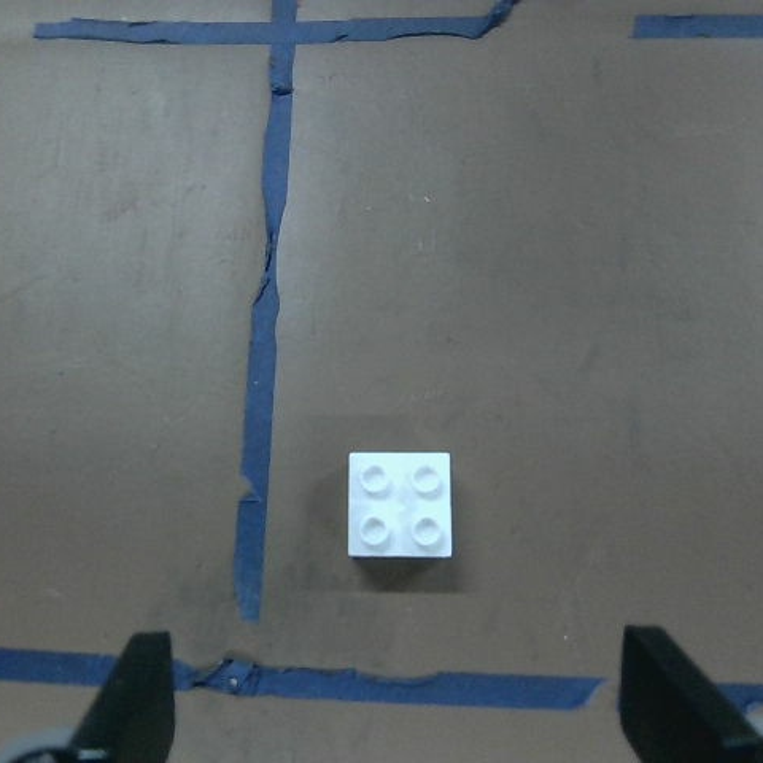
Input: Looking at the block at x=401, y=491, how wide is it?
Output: Maybe 3.1 centimeters.
